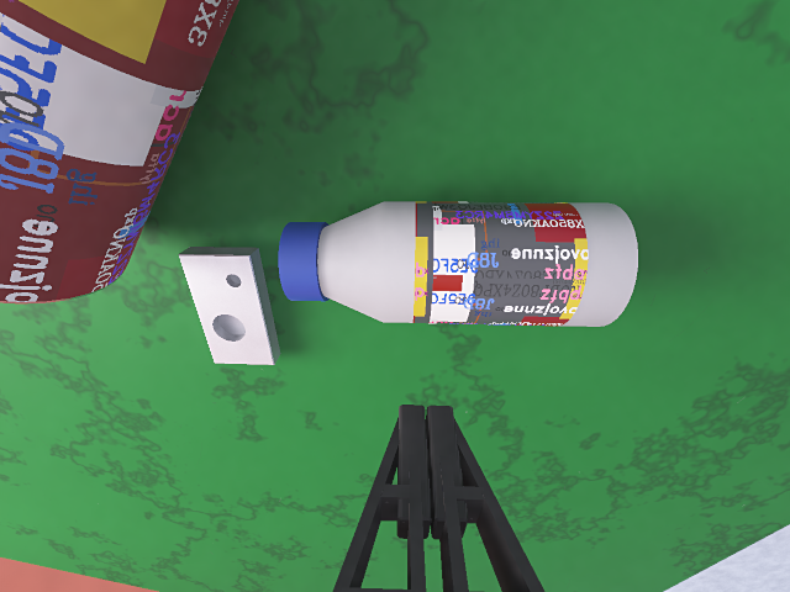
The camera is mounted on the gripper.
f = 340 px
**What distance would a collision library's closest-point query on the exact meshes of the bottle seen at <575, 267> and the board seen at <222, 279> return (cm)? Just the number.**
2

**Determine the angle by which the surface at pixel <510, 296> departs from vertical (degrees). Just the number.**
86

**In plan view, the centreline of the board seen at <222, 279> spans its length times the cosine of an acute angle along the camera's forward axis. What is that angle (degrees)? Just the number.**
5

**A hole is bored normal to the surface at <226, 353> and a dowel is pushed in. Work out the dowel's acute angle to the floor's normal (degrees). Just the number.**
0

